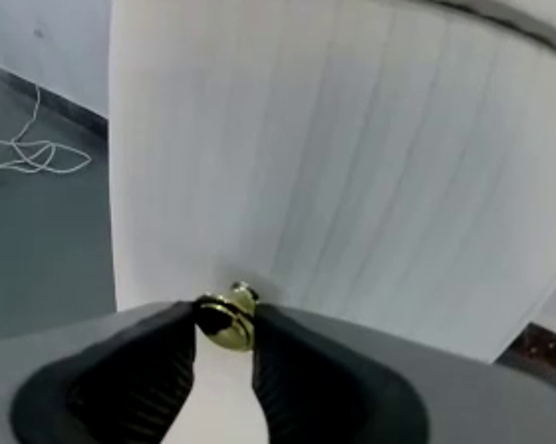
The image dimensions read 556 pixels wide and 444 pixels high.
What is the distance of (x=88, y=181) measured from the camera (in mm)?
751

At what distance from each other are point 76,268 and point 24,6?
1625mm

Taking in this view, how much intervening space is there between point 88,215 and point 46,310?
290 mm

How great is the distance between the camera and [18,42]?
1.120 m

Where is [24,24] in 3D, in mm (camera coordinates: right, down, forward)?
(-1358, -1027, 1036)

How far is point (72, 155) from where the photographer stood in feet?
2.733

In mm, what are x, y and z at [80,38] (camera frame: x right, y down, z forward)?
(-757, -694, 858)

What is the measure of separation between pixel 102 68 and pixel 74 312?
34.08 inches

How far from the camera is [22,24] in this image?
1043mm

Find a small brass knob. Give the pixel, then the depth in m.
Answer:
(231, 322), 0.107 m

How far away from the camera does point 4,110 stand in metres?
1.013

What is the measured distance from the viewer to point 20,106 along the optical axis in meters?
1.094

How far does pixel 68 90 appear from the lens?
100.9cm

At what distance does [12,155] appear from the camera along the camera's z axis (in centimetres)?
74.0
